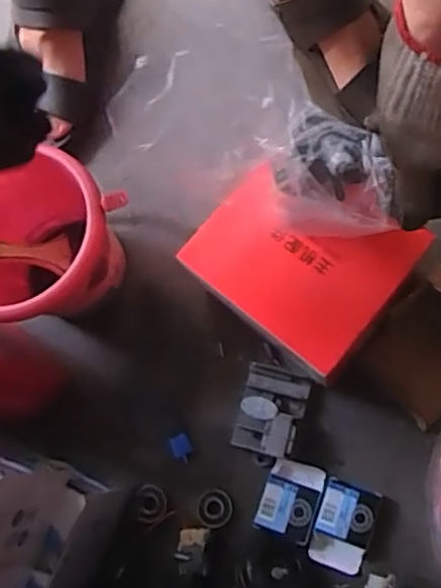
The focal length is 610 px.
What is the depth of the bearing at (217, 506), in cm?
53.2
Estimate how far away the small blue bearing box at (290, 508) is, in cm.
52.8
